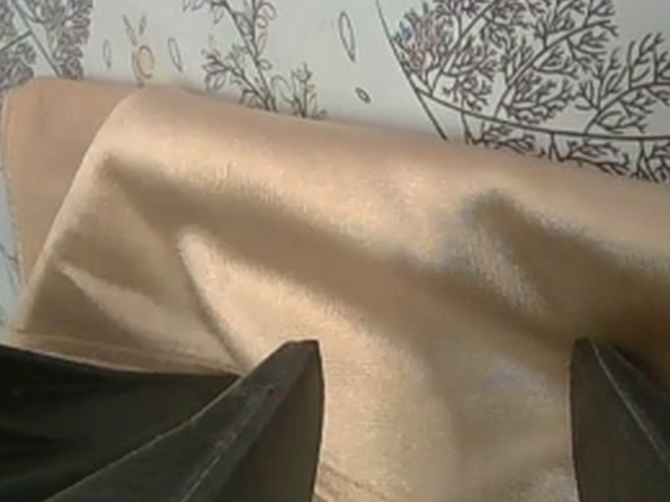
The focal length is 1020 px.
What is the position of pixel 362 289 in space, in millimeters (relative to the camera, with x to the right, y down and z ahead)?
(5, 7, 187)

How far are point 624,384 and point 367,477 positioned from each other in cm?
8.7

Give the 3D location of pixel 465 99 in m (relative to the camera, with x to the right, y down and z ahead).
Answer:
(0.022, -0.025, 0.166)

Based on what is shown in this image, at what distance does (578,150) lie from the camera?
0.149 metres

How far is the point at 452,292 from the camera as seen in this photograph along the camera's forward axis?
169 mm

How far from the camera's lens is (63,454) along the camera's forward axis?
8.09 inches

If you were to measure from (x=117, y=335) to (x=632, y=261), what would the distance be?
156 millimetres

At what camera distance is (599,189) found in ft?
0.465

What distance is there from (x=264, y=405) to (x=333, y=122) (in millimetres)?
89

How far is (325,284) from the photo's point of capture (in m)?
0.196

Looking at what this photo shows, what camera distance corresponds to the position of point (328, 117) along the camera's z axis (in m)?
0.196

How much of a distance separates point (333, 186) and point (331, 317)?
0.027 meters

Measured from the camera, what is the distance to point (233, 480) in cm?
9.4

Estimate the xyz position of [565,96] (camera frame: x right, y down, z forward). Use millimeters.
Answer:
(35, -23, 149)

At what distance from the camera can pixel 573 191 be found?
145mm

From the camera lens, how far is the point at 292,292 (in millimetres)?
205
